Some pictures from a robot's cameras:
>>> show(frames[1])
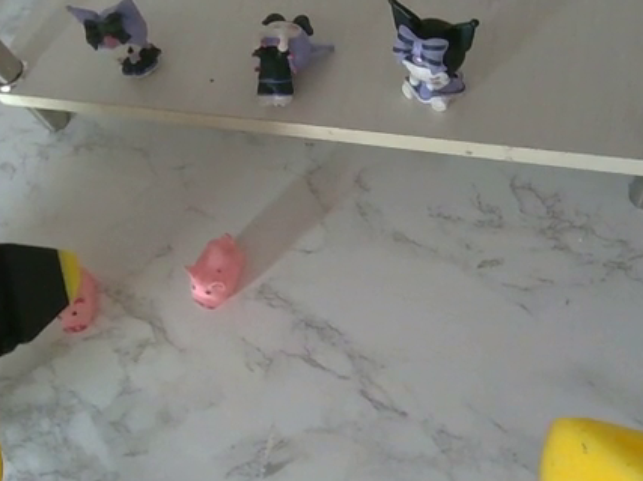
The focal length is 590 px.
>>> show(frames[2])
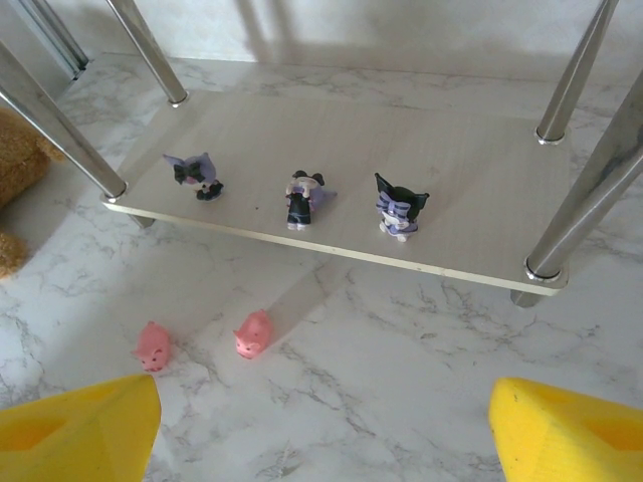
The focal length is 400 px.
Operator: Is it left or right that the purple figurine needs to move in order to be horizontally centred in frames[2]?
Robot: right
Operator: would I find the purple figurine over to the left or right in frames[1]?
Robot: left
